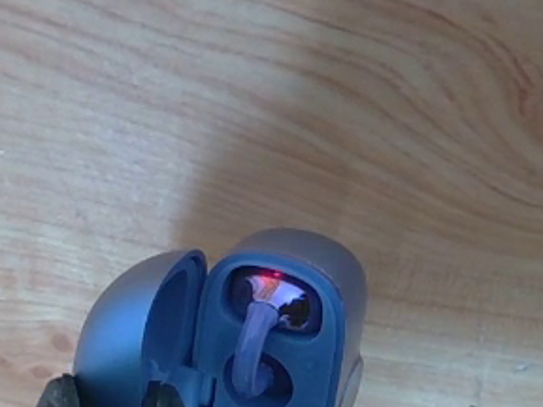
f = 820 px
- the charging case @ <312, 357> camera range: 14.1 cm
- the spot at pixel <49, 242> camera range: 19.1 cm
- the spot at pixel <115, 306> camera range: 13.2 cm
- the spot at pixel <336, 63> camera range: 17.7 cm
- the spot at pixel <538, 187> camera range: 18.2 cm
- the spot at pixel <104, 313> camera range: 13.2 cm
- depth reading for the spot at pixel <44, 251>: 19.2 cm
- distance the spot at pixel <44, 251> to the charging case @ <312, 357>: 8.1 cm
